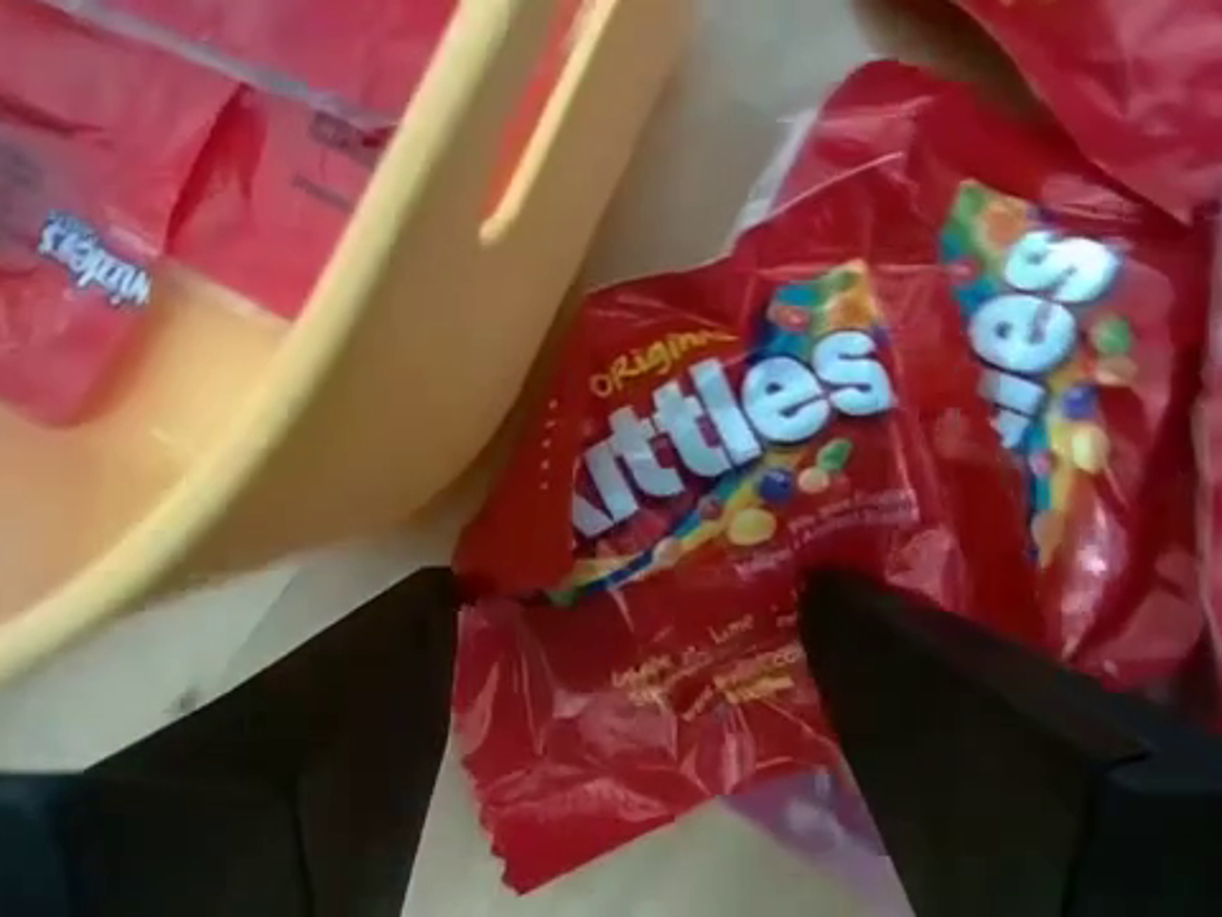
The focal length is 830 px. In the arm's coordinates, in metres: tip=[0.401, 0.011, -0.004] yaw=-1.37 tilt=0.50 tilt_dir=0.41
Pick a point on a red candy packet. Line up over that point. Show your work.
Red candy packet: pixel (1070, 276)
Spot straight below the gripper: (636, 610)
Offset right in the picture ≈ 0.053 m
Offset up in the picture ≈ 0.040 m
Picture right, in the arm's axes = (cos(yaw), sin(yaw)) = (cos(-1.37), sin(-1.37)) = (0.199, -0.980)
Picture up, in the arm's axes = (-sin(yaw), cos(yaw)) = (0.980, 0.199)
Move = offset right × picture right + offset up × picture up = 0.053 × (0.199, -0.980) + 0.040 × (0.980, 0.199) = (0.050, -0.044) m
Goal = tip + move = (0.401, 0.011) + (0.050, -0.044) = (0.451, -0.033) m
Distance to move = √(0.050² + (-0.044)²) = 0.067 m
Lined up before moving (within 0.02 m)? 0.067 ≥ 0.02, so no
